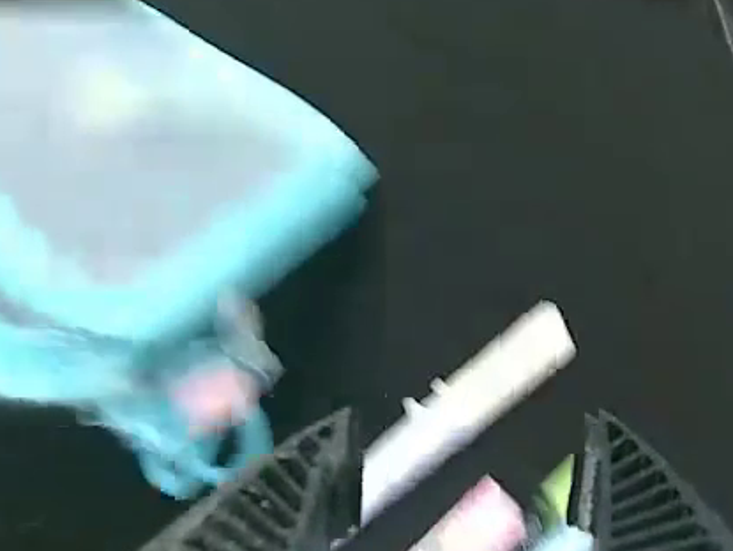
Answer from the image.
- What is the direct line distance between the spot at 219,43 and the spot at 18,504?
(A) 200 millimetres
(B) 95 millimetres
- A
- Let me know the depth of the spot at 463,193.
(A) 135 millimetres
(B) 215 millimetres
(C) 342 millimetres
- C
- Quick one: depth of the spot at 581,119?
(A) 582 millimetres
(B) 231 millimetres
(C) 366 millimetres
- C
